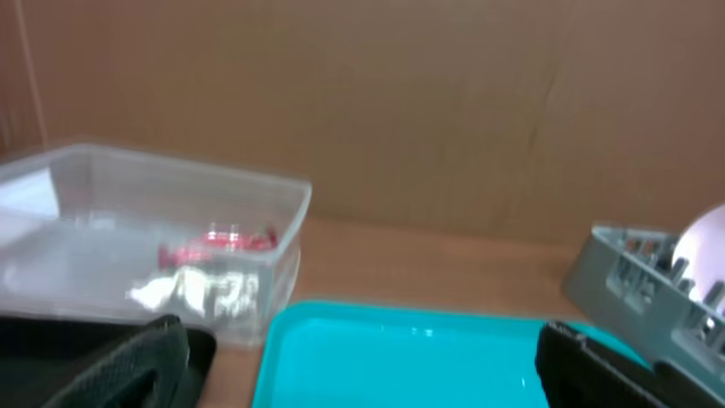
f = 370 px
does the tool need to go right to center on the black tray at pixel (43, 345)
no
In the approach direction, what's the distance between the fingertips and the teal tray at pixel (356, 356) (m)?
Still 0.188 m.
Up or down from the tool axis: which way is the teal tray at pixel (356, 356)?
In the gripper frame, pointing straight at the teal tray at pixel (356, 356) requires the gripper to move down.
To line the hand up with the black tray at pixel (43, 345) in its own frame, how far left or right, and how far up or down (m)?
To line the gripper up with the black tray at pixel (43, 345) in its own frame, it should move 0.259 m to the left and 0.160 m down.
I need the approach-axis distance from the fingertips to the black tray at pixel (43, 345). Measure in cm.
The black tray at pixel (43, 345) is 14.4 cm ahead.
